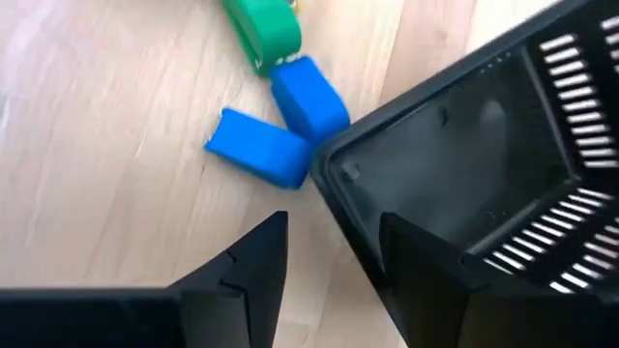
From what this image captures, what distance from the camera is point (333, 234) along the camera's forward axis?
14.5 centimetres

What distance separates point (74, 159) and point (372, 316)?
14.1cm

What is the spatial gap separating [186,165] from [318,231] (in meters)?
0.063

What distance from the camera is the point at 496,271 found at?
0.221 feet

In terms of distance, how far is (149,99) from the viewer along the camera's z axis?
11.5 centimetres

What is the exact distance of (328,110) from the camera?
0.121 metres

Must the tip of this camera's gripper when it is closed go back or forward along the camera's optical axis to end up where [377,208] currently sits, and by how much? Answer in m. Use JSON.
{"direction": "forward", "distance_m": 0.030}

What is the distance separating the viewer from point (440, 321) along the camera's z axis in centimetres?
6.8

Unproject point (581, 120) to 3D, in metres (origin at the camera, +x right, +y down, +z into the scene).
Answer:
(0.133, -0.026, 0.152)

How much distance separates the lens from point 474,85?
150 millimetres

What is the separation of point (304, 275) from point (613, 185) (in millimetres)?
152

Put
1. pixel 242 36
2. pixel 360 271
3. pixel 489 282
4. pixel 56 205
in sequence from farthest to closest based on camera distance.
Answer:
pixel 360 271
pixel 242 36
pixel 56 205
pixel 489 282

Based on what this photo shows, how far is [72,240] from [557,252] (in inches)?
7.49

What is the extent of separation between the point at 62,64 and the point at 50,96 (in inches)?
0.46

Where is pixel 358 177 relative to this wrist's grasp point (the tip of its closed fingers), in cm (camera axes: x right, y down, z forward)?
(1.1, -1.7, 3.0)

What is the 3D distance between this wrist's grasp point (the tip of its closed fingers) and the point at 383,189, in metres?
0.041

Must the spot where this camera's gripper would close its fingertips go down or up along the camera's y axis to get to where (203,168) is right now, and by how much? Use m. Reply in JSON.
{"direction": "up", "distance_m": 0.021}

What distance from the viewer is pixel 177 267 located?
11.7cm

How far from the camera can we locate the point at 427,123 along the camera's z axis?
0.147m

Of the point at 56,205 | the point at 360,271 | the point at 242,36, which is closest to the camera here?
the point at 56,205

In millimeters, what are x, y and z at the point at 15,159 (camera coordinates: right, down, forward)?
(-93, -4, 99)

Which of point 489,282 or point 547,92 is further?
point 547,92

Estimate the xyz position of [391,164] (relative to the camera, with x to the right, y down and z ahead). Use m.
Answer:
(0.038, -0.004, 0.143)

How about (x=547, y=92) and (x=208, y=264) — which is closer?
(x=208, y=264)

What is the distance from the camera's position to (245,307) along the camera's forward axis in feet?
0.191

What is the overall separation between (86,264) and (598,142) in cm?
22.6

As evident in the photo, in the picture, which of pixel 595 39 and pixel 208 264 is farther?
pixel 595 39
